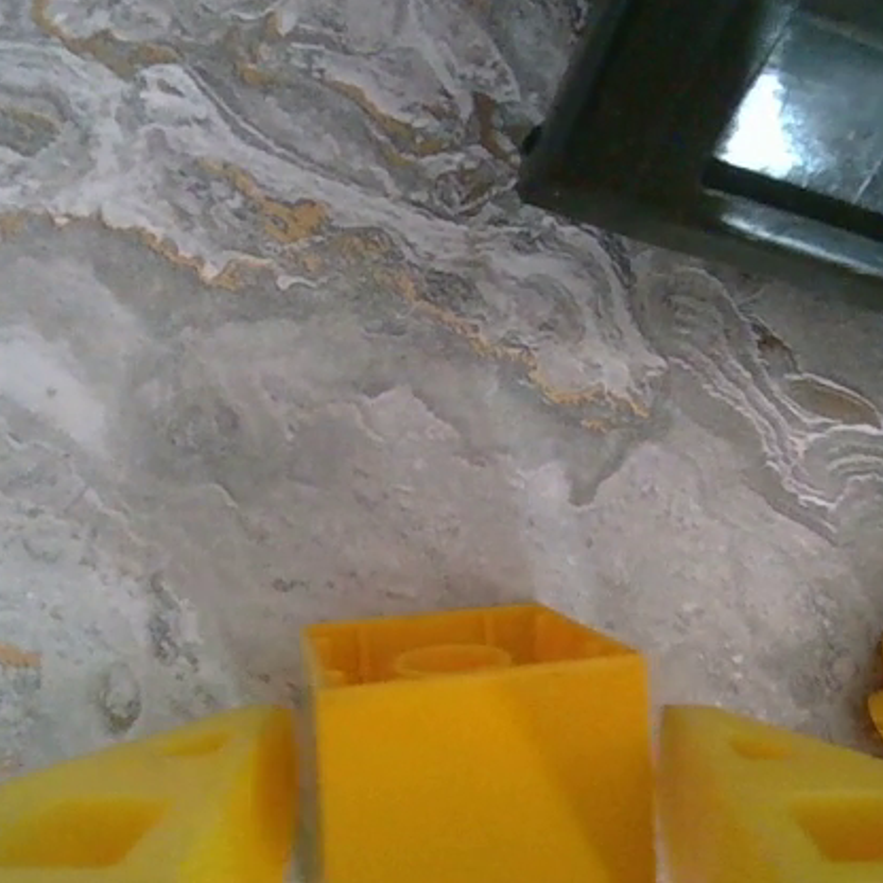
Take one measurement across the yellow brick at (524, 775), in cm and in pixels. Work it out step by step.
True size ~ 3.3 cm
Endpoints: (313, 775), (652, 775)
Size in pixels = 652 - 313 = 339 px
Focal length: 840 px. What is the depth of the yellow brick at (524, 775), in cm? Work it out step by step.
Depth = focal length * true size / size in pixels = 840 * 3.3 / 339 = 8.2 cm
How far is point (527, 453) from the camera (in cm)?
11.1
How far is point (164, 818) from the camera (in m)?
0.067
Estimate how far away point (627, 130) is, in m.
0.076
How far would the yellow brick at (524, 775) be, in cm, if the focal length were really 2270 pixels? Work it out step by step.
Depth = focal length * true size / size in pixels = 2270 * 3.3 / 339 = 22.1 cm
